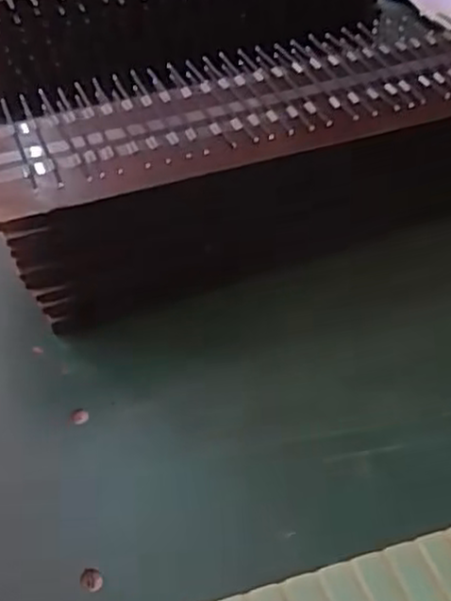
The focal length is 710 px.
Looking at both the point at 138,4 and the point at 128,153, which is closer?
the point at 128,153

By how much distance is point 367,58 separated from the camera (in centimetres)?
35.1

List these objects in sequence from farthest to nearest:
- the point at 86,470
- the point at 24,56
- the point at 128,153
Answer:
the point at 24,56, the point at 128,153, the point at 86,470

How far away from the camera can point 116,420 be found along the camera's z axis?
0.921 feet

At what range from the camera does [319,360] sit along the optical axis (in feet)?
1.020

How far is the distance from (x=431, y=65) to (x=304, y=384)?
0.163 meters

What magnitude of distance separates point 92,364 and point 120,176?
0.079m

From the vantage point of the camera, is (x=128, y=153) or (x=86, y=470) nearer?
(x=86, y=470)

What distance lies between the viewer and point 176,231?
0.306 meters

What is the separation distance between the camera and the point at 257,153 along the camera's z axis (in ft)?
0.982

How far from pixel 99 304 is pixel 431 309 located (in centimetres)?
14.7

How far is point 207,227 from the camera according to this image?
31.0 centimetres

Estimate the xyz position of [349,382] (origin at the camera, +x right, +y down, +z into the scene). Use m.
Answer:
(0.050, 0.035, 0.302)

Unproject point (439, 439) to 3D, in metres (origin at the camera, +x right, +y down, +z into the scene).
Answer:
(0.080, 0.053, 0.279)

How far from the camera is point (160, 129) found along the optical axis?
12.22 inches

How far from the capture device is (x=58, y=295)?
0.297 metres

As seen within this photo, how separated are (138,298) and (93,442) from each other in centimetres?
7.2

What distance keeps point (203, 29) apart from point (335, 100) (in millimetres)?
149

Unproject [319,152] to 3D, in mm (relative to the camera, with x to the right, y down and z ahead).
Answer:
(37, -60, 305)

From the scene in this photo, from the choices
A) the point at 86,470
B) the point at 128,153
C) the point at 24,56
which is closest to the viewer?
the point at 86,470

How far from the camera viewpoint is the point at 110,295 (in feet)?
1.022

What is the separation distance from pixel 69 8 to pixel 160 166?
17.5 centimetres
